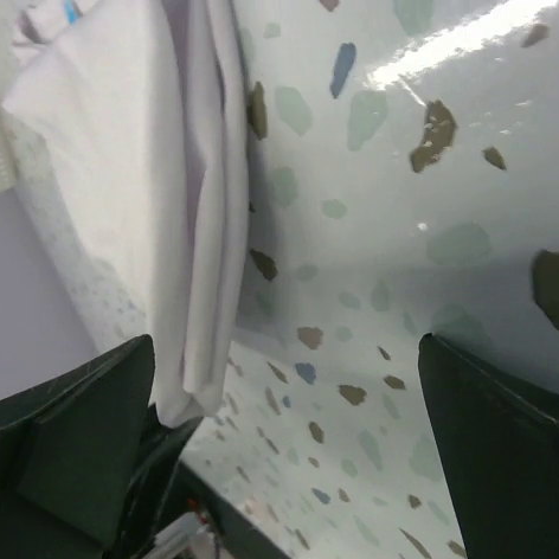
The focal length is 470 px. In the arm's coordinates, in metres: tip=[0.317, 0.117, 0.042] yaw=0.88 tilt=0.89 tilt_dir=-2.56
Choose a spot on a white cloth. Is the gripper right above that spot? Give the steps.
White cloth: at (152, 227)
Where the gripper would land: (362, 303)
Gap right in the image ≈ -0.060 m
Gap up in the image ≈ 0.023 m
Image right, in the arm's axes = (cos(yaw), sin(yaw)) = (cos(0.88), sin(0.88)) = (0.637, 0.771)
Image up, in the arm's axes = (-sin(yaw), cos(yaw)) = (-0.771, 0.637)
Move = gap right × image right + gap up × image up = -0.060 × (0.637, 0.771) + 0.023 × (-0.771, 0.637) = (-0.056, -0.032) m
Goal = tip + move = (0.317, 0.117) + (-0.056, -0.032) = (0.261, 0.085) m
Distance to move = √((-0.056)² + (-0.032)²) = 0.064 m
Lined up (within 0.02 m)? 0.064 ≥ 0.02, so no
